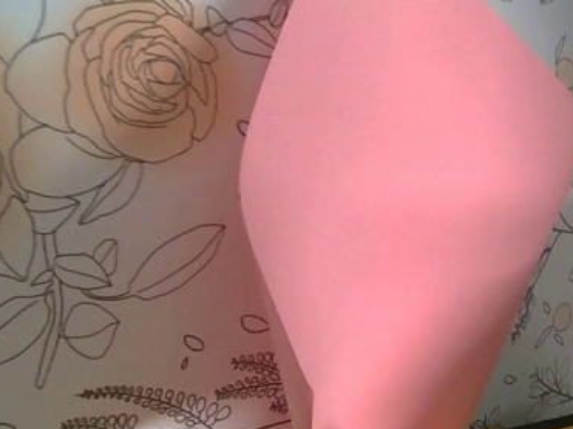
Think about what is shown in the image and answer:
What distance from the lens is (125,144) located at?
0.10 meters

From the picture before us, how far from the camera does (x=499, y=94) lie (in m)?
0.13

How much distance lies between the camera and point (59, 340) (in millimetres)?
96

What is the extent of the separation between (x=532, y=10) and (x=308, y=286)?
0.10 meters

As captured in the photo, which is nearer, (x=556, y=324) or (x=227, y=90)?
(x=227, y=90)

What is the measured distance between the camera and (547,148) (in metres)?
0.14

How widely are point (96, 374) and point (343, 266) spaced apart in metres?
0.05

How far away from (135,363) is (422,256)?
64 millimetres

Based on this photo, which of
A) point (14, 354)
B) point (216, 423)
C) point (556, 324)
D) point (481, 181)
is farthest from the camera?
point (556, 324)

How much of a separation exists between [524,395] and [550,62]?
0.305ft

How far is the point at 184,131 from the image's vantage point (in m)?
0.11

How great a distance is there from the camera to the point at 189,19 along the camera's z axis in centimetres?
10.6

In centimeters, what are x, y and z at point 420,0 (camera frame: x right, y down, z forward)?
(2.7, -4.3, 12.5)

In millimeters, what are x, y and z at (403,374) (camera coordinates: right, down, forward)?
(26, 36, 131)

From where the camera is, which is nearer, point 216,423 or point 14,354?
point 14,354

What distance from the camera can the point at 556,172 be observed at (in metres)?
0.14

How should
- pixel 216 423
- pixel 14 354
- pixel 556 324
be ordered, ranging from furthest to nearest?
1. pixel 556 324
2. pixel 216 423
3. pixel 14 354

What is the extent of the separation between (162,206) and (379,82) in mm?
49

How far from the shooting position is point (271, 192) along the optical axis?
115 millimetres

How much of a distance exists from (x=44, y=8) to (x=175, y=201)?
35mm

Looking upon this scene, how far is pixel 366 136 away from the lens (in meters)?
0.12

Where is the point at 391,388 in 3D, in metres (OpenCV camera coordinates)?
(0.023, 0.038, 0.130)

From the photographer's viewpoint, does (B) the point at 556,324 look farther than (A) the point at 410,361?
Yes
